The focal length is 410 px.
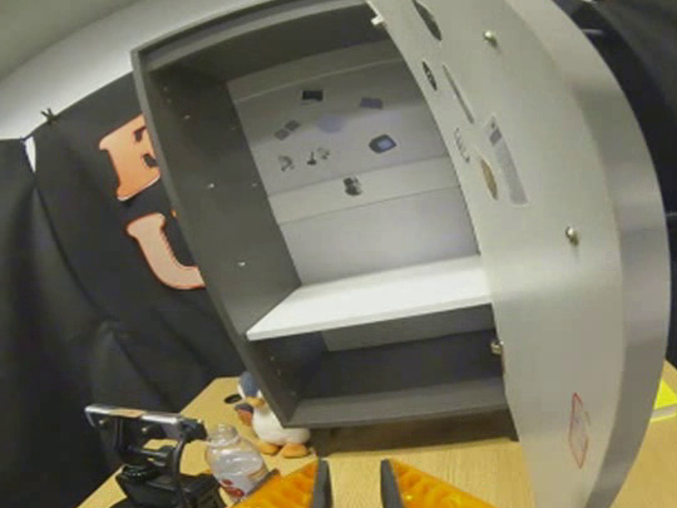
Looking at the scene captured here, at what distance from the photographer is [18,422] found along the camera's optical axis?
82.3 cm

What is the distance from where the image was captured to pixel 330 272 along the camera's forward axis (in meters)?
1.002

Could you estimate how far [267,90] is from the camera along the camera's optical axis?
91.8 centimetres

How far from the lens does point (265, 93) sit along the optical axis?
0.921 m

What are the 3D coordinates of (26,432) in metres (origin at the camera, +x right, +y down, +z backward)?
(-0.984, 0.572, -0.834)

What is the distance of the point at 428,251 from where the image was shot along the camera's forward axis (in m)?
0.980

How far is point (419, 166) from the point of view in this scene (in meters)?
0.949

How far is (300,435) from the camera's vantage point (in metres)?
0.754

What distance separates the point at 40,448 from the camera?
847 mm

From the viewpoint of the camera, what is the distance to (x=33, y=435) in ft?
2.774
